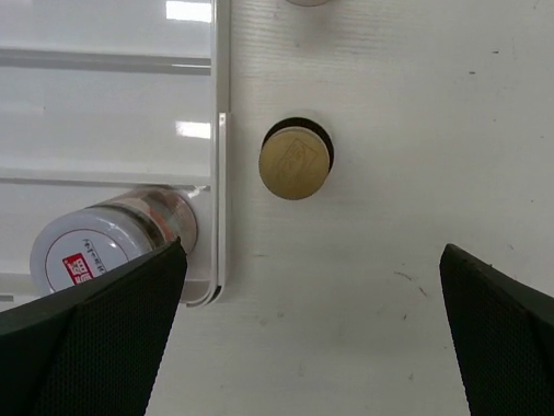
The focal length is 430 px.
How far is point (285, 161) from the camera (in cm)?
16.7
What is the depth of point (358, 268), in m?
0.338
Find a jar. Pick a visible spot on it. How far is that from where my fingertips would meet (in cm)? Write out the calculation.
Where the fingertips would meet: at (311, 252), depth ≈ 14.9 cm
Jar: at (96, 239), depth ≈ 21.7 cm
Forward = object depth - fingertip depth = 21.7 - 14.9 = 6.8 cm
Right of the fingertips ≈ -11.2 cm
Down from the fingertips ≈ 0.1 cm
Straight-line distance = sqrt(forward^2 + right^2 + down^2) = sqrt(6.8^2 + (-11.2)^2 + 0.1^2) = 13.1 cm
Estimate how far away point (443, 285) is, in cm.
14.5
